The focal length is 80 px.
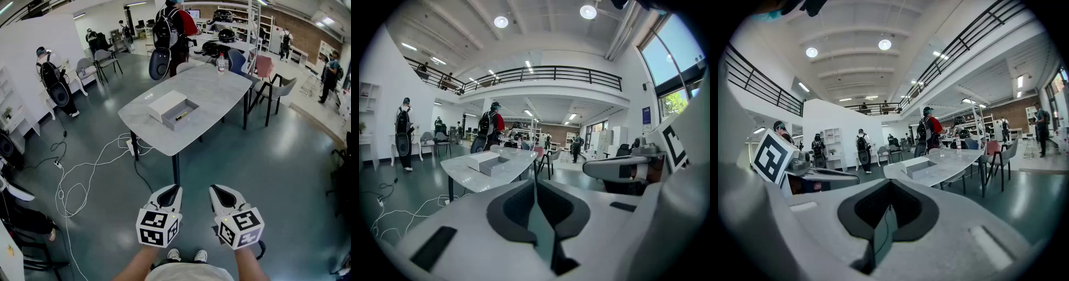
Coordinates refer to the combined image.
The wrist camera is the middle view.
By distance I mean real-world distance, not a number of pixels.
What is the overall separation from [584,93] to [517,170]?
284.2 cm

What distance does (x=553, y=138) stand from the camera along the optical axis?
5536 mm

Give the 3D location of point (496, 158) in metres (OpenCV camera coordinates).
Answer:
(-0.342, 0.165, 0.702)

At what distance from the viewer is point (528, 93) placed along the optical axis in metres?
2.528

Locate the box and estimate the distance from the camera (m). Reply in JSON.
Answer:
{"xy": [498, 166], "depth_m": 0.542}

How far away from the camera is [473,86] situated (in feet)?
11.318

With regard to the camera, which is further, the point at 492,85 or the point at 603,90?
the point at 492,85

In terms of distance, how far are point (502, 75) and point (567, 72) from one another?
2.682 meters

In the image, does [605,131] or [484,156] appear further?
[605,131]

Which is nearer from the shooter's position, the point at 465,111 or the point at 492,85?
the point at 492,85

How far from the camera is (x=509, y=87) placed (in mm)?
2620

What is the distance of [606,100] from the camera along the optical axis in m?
2.005

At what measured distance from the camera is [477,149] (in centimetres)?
145.4

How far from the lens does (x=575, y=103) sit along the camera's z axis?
10.740 feet

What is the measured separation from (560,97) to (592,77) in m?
1.474

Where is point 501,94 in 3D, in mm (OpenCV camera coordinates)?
(-1217, -1708, 2772)

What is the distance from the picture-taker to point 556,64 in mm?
2352

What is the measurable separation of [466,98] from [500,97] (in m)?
2.275
